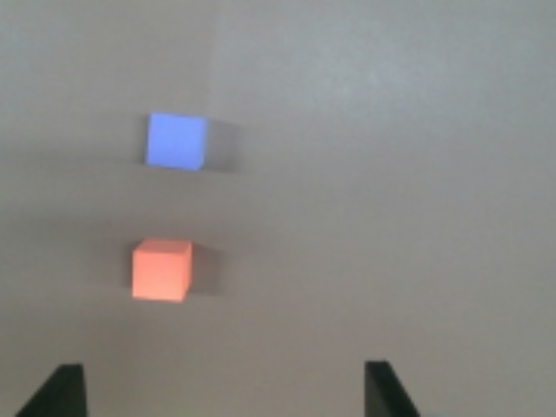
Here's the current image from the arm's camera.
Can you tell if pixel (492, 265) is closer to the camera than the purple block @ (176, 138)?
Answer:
No
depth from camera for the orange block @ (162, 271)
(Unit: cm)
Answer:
57.0
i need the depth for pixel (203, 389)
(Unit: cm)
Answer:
67.1
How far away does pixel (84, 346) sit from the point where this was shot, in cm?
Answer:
65.4
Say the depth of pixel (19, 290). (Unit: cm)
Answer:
63.5
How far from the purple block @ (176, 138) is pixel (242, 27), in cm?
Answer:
15.8
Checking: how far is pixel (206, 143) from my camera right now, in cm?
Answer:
59.4
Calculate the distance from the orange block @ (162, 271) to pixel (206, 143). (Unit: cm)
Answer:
16.8
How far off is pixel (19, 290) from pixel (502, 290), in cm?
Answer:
65.2
